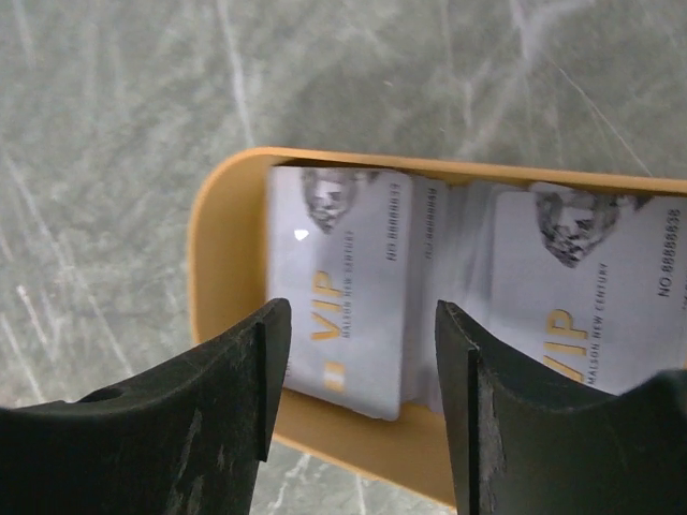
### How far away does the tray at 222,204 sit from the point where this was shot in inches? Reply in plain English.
6.7 inches or so.

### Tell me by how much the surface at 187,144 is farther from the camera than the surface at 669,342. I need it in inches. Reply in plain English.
Around 3.9 inches, I think.

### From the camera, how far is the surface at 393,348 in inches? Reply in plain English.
It's about 6.2 inches away.

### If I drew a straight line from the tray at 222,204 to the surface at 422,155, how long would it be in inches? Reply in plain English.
Around 2.9 inches.

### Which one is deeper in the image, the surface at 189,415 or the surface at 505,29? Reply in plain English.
The surface at 505,29 sits farther back.

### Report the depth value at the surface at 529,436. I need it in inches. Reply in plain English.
Estimated at 2.1 inches.

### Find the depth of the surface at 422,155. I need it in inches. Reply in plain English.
I'd estimate 6.6 inches.

